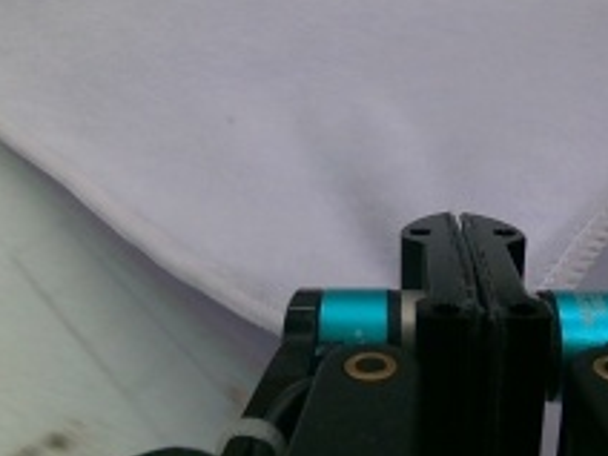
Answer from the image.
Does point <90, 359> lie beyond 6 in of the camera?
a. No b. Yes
b
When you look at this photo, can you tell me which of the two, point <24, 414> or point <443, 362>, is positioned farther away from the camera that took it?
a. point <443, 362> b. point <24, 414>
b
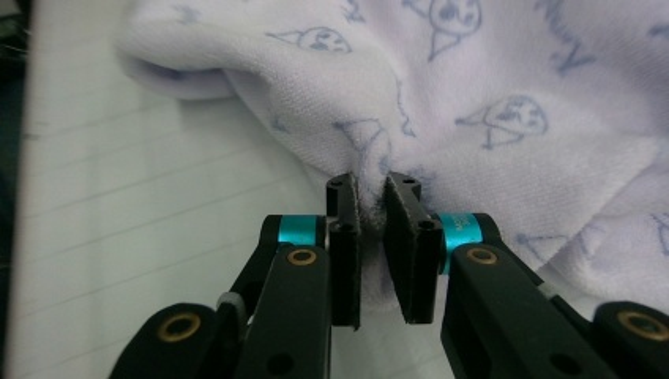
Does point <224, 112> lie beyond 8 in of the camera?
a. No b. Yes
a
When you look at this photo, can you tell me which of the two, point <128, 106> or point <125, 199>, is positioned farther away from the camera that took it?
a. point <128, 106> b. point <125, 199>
a
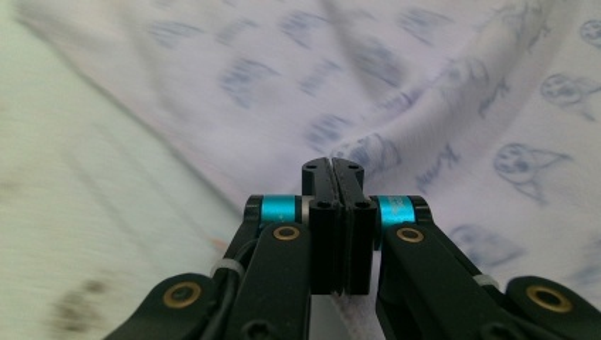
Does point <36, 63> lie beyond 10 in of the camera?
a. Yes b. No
b
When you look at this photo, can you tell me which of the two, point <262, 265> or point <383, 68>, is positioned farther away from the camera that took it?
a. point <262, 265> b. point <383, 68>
b
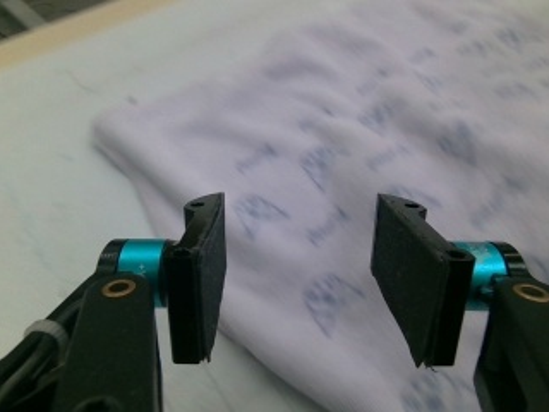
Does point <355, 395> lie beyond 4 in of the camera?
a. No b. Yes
b
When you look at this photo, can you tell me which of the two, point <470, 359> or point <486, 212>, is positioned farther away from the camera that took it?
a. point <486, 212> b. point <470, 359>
a
